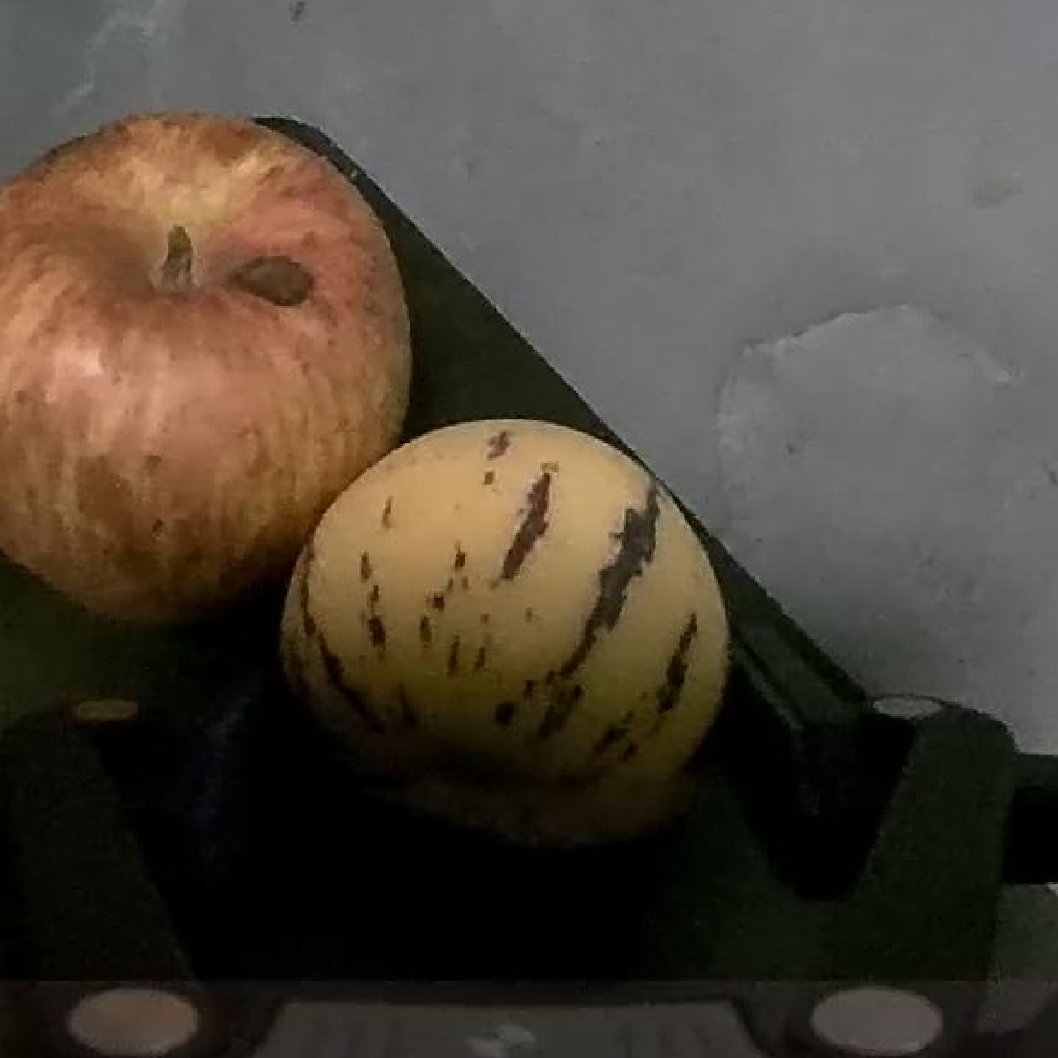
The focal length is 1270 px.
gripper opening for the small tan fruit @ (506, 631): 49 millimeters
viewer distance to the small tan fruit @ (506, 631): 128 millimeters
viewer distance to the apple @ (154, 346): 141 millimeters
